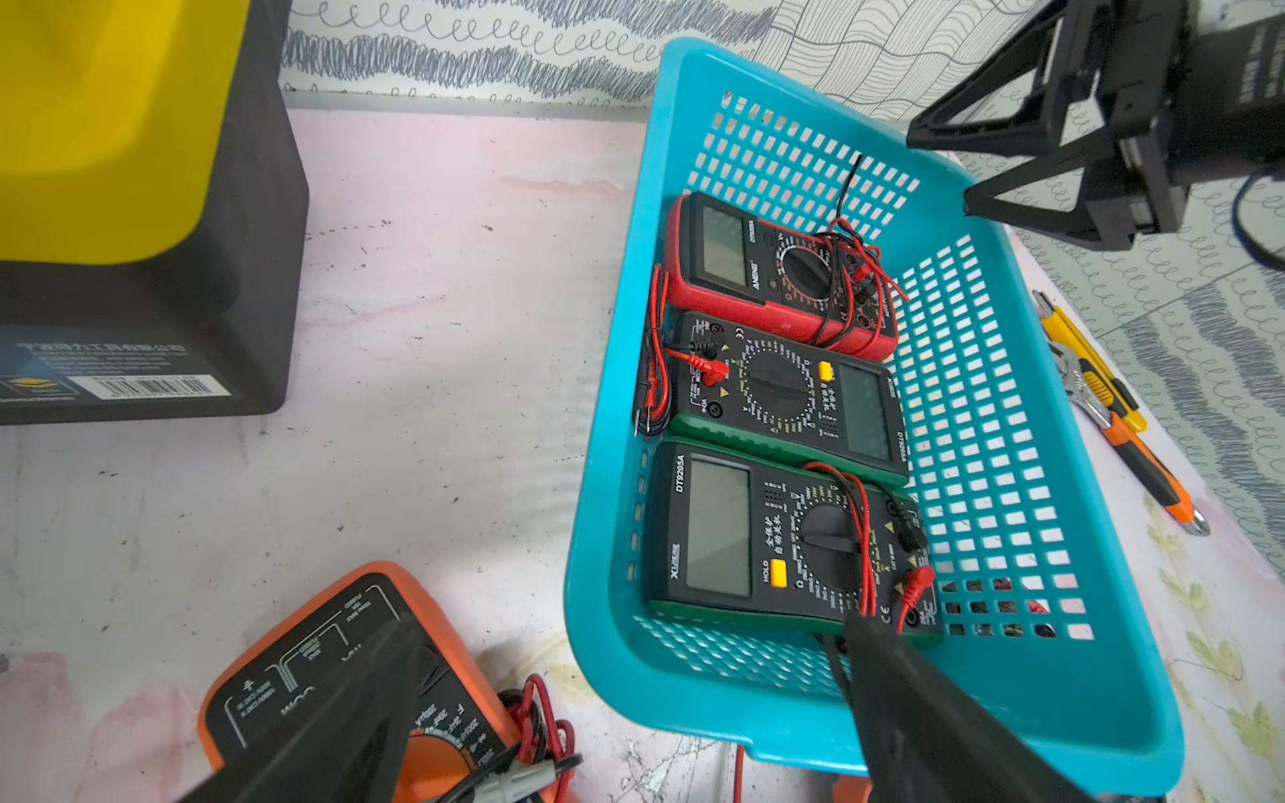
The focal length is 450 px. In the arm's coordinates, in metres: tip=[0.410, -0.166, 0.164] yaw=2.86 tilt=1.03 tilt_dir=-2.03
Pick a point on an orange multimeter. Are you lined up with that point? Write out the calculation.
Orange multimeter: pixel (466, 729)
Going straight down, the gripper lands at: (595, 653)
Gap right in the picture ≈ -0.034 m
Gap up in the picture ≈ -0.020 m
Picture right, in the arm's axes = (cos(yaw), sin(yaw)) = (cos(2.86), sin(2.86)) = (-0.961, 0.278)
Picture up, in the arm's axes = (-sin(yaw), cos(yaw)) = (-0.278, -0.961)
Move = gap right × picture right + gap up × picture up = -0.034 × (-0.961, 0.278) + (-0.020) × (-0.278, -0.961) = (0.038, 0.010) m
Goal = tip + move = (0.410, -0.166) + (0.038, 0.010) = (0.448, -0.156) m
Distance to move = √(0.038² + 0.010²) = 0.039 m
Lined up (within 0.02 m)? 0.039 ≥ 0.02, so no
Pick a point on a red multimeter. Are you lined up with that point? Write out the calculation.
Red multimeter: pixel (747, 269)
Going straight down, the gripper lands at: (595, 653)
Gap right in the picture ≈ 0.112 m
Gap up in the picture ≈ 0.225 m
Picture right, in the arm's axes = (cos(yaw), sin(yaw)) = (cos(2.86), sin(2.86)) = (-0.961, 0.278)
Picture up, in the arm's axes = (-sin(yaw), cos(yaw)) = (-0.278, -0.961)
Move = gap right × picture right + gap up × picture up = 0.112 × (-0.961, 0.278) + 0.225 × (-0.278, -0.961) = (-0.170, -0.185) m
Goal = tip + move = (0.410, -0.166) + (-0.170, -0.185) = (0.240, -0.351) m
Distance to move = √((-0.170)² + (-0.185)²) = 0.251 m
Lined up (within 0.02 m)? 0.251 ≥ 0.02, so no
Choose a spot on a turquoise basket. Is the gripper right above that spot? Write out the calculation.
Turquoise basket: pixel (1051, 648)
Going straight down, the gripper lands at: (595, 653)
Gap right in the picture ≈ 0.234 m
Gap up in the picture ≈ 0.005 m
Picture right, in the arm's axes = (cos(yaw), sin(yaw)) = (cos(2.86), sin(2.86)) = (-0.961, 0.278)
Picture up, in the arm's axes = (-sin(yaw), cos(yaw)) = (-0.278, -0.961)
Move = gap right × picture right + gap up × picture up = 0.234 × (-0.961, 0.278) + 0.005 × (-0.278, -0.961) = (-0.226, 0.060) m
Goal = tip + move = (0.410, -0.166) + (-0.226, 0.060) = (0.184, -0.106) m
Distance to move = √((-0.226)² + 0.060²) = 0.234 m
Lined up (within 0.02 m)? 0.234 ≥ 0.02, so no
